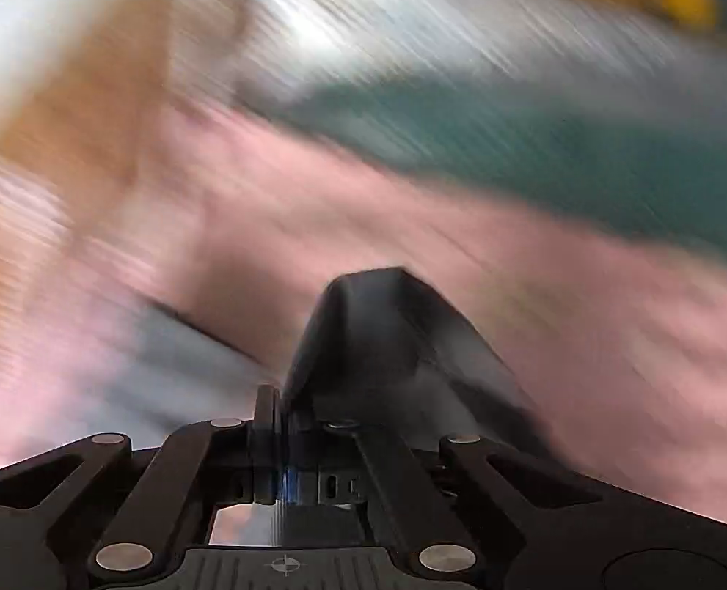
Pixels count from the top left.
Compute the depth of the pink quilt @ (648, 371) in camera coordinates. Measure in centimeters. Tell me briefly. Roughly 27.5 cm from the viewpoint.
camera to the point at (725, 114) distance pls
Measure in centimeters. Tell me briefly. About 33.1 cm.
Which sits further from the lens, the point at (670, 477) or the point at (294, 320)? Answer in a sentence. The point at (294, 320) is farther.
For the point at (167, 365) and the point at (516, 252), whose distance to the camera is larger? Tell me briefly. The point at (167, 365), by depth.
Is it the case that the point at (503, 333) lies farther from the camera than the point at (181, 89)? No.
dist the pink quilt @ (648, 371) to the point at (516, 252) (centimeters)? Tell me briefly. Somewhere around 12.0 cm.
